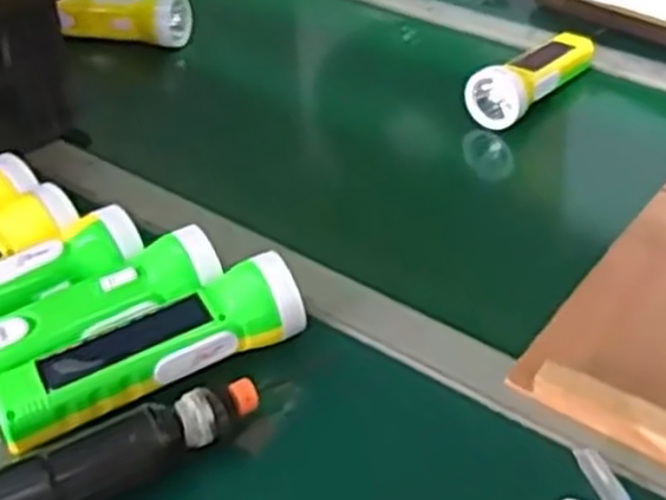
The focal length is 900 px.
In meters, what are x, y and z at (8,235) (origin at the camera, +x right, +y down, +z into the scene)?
(-0.208, -0.013, 0.621)

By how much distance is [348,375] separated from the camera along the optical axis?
1.813 feet

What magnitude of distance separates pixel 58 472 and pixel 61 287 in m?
0.142

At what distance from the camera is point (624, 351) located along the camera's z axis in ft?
1.804

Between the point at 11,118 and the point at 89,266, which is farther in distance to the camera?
the point at 11,118

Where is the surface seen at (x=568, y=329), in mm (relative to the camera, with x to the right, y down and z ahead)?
(147, 48, 556)

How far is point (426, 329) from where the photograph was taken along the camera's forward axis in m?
0.581

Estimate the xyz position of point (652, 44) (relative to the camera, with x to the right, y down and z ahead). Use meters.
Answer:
(0.342, -0.218, 0.908)

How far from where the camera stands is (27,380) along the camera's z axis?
0.532 metres

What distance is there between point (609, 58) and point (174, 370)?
0.591 metres

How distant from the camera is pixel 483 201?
126.6cm

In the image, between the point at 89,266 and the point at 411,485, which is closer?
the point at 411,485

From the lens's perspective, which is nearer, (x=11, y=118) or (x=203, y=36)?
(x=11, y=118)

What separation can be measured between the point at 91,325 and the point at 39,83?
1.073ft

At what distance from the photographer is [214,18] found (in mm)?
957

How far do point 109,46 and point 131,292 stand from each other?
516mm

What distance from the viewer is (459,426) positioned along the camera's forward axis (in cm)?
51.8

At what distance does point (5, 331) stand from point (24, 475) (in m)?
0.109

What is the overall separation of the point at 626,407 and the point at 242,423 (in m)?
0.213

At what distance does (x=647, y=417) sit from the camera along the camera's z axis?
48.6 cm

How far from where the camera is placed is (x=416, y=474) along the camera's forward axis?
1.621 ft

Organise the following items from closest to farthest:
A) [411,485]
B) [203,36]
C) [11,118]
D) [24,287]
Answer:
[411,485] → [24,287] → [11,118] → [203,36]

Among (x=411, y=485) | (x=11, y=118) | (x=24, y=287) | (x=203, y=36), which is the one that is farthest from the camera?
(x=203, y=36)
